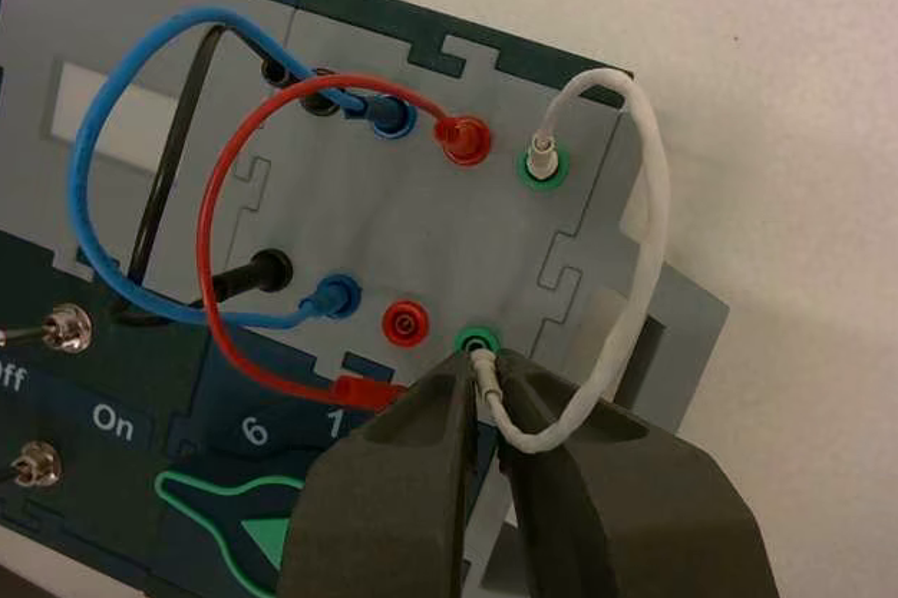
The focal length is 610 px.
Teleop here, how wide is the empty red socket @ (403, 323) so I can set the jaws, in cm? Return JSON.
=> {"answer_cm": 1.4}
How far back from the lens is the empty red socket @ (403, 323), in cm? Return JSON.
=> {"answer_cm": 18.3}
